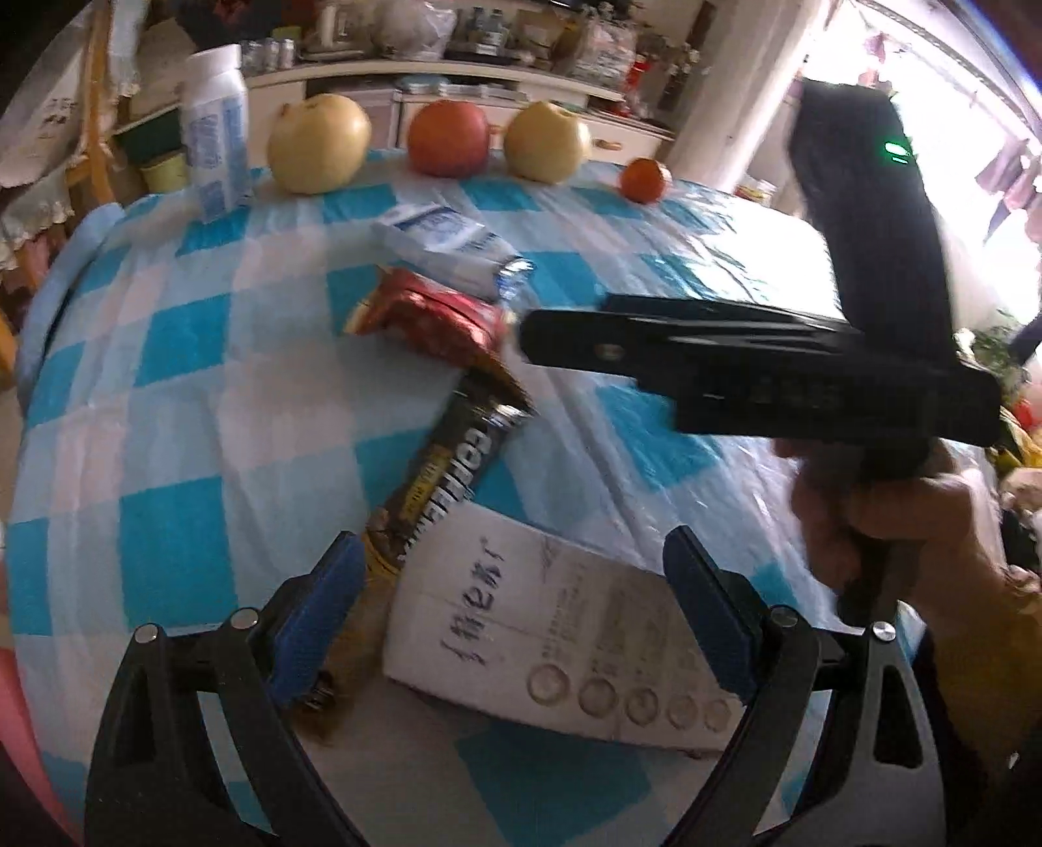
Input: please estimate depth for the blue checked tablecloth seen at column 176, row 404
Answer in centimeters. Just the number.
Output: 12.8
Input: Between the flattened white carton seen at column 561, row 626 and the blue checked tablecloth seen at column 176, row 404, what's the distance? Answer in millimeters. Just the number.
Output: 176
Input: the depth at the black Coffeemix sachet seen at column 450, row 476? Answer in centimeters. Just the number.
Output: 13.2
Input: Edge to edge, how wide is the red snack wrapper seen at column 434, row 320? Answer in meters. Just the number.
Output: 0.030
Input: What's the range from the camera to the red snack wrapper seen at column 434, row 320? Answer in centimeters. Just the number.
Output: 15.8
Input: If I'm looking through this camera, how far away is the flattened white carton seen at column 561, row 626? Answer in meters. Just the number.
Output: 0.099
